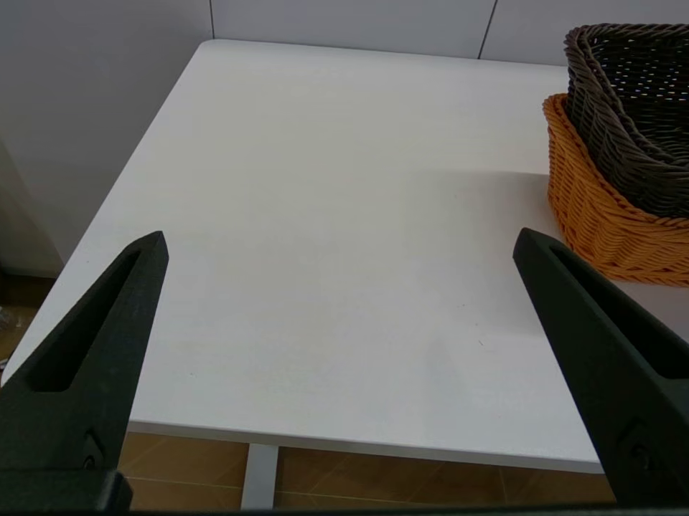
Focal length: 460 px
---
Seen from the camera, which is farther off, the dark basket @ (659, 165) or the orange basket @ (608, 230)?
the orange basket
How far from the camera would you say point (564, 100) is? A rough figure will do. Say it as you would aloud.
four hundred forty-four millimetres
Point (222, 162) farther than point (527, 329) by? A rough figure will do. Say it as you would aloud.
one hundred four millimetres
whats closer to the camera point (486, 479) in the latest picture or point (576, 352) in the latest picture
point (576, 352) in the latest picture
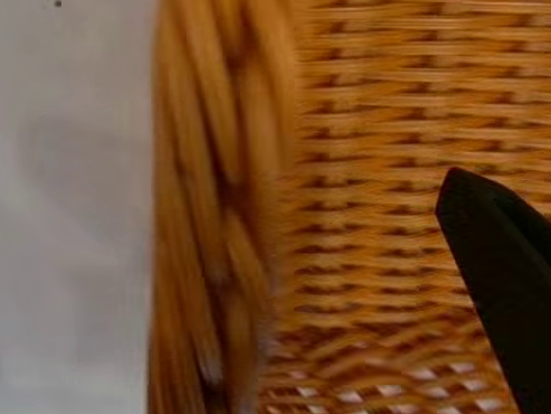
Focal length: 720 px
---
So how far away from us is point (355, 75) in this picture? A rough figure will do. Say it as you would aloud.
one hundred sixty-nine millimetres
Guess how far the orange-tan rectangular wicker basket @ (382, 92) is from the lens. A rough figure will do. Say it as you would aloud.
one hundred seventy-three millimetres
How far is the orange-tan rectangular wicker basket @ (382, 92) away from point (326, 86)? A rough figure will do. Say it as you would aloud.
thirteen millimetres
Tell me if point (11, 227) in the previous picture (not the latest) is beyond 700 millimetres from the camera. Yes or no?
yes
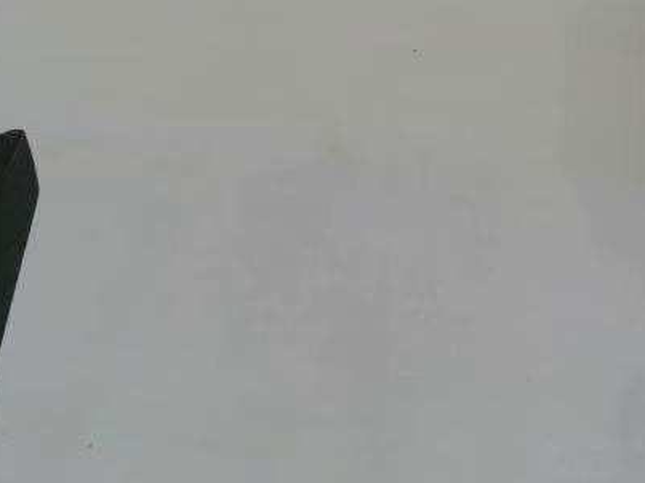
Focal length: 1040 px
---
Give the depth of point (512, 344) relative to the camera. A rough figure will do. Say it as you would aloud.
three hundred forty-four millimetres
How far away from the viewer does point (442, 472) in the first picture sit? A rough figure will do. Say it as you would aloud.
nine hundred twenty-five millimetres
